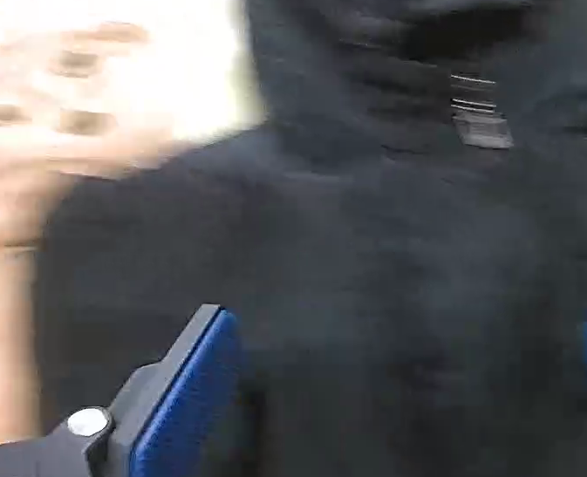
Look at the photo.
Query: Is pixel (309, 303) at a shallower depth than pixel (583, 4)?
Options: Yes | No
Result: Yes
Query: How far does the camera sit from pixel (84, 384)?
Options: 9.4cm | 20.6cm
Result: 20.6cm
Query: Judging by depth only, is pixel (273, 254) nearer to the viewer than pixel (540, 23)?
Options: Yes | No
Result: Yes
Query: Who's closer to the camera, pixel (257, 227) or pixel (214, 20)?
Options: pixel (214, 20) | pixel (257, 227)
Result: pixel (257, 227)
